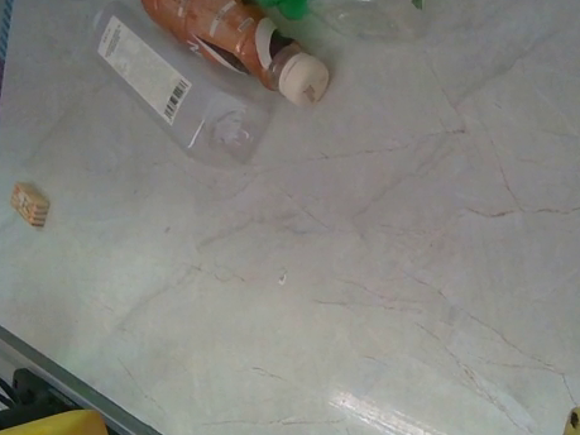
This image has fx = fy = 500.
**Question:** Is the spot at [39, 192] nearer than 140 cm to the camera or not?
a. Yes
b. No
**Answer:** a

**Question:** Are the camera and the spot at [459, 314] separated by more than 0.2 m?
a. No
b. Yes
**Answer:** b

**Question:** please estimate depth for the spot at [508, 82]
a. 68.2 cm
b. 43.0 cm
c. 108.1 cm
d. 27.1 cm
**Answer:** d

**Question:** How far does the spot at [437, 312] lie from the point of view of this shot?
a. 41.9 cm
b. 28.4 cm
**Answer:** b

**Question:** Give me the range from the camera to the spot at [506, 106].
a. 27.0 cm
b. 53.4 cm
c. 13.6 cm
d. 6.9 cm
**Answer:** a

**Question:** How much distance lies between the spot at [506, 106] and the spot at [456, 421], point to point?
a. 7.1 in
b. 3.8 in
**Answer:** a

